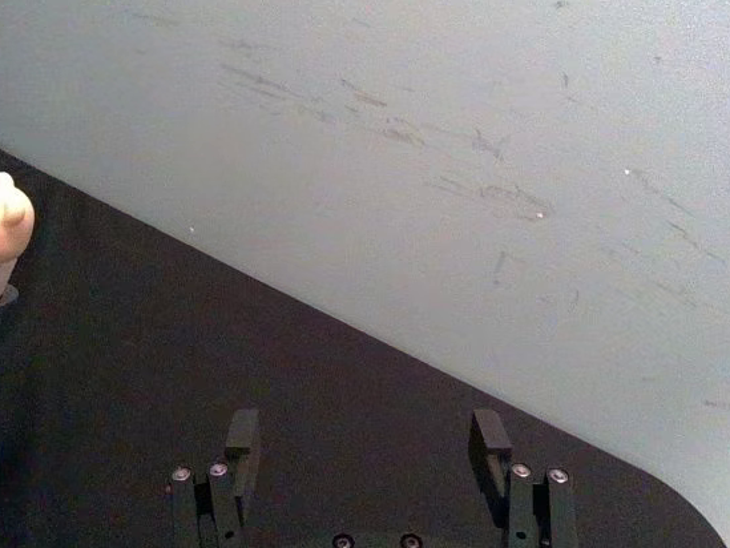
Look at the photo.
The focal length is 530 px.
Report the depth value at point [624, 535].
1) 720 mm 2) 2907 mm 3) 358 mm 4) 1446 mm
3) 358 mm
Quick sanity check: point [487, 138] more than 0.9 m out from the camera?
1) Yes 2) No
2) No
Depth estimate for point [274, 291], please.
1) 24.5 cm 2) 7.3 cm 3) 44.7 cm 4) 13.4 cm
3) 44.7 cm
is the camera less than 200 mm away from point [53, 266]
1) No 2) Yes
1) No
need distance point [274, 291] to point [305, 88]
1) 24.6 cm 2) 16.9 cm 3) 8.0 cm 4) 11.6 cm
2) 16.9 cm
